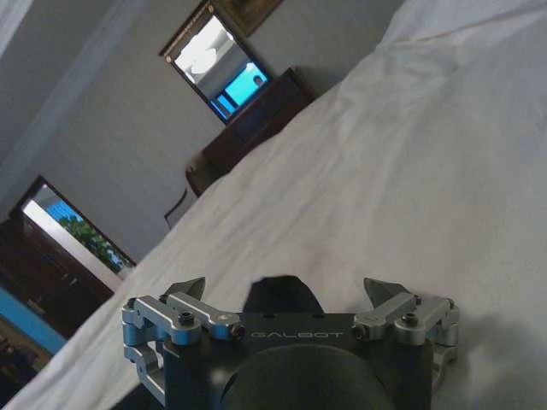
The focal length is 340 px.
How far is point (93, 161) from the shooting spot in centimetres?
390.1

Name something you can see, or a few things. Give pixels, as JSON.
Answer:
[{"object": "black T-shirt", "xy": [278, 295]}]

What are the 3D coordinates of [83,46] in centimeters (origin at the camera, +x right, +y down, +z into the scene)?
(-182.4, -157.8, 324.5)

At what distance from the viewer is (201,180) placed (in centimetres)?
314.1

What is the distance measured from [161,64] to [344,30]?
178.8 cm

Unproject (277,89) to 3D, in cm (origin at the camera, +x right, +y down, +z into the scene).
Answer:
(6.5, -99.9, 281.9)

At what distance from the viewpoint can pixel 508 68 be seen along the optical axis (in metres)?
0.269

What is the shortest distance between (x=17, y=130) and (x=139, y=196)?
1.416m

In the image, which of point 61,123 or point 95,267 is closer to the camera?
point 61,123

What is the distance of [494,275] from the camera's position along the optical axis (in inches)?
5.89

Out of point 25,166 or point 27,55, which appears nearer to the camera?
point 27,55

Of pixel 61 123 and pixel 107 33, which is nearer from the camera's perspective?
pixel 107 33

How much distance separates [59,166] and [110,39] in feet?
5.460

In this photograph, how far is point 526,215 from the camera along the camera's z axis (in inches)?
6.28

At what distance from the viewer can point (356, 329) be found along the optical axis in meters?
0.122

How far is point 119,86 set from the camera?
349.7 centimetres

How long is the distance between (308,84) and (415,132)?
3039 millimetres

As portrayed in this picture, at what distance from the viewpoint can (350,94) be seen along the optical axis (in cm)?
72.8
